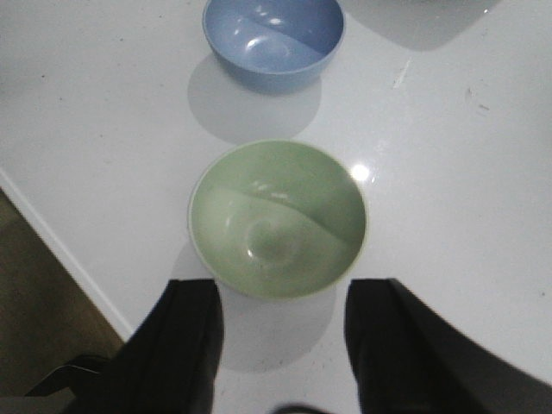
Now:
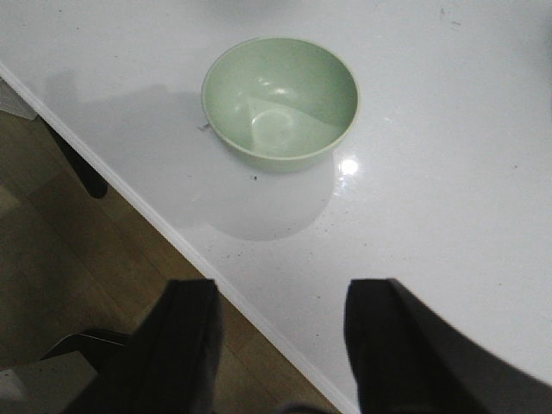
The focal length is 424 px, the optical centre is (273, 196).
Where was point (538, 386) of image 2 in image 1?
on the gripper
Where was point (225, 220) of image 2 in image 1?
hidden
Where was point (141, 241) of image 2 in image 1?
hidden
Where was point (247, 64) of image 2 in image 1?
[241, 167]
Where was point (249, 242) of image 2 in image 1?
[231, 382]
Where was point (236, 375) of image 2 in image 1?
out of view
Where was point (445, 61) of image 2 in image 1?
[468, 155]
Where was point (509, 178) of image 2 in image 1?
[533, 310]
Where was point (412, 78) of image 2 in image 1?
[429, 174]
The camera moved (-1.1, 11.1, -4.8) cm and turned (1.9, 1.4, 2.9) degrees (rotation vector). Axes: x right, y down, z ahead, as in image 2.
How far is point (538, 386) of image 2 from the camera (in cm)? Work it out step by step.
In image 1: it moves with the camera, so can't triangulate
Depth ≈ 6.9 cm
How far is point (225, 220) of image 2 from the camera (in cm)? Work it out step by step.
In image 1: hidden, so can't triangulate
Depth ≈ 36.8 cm
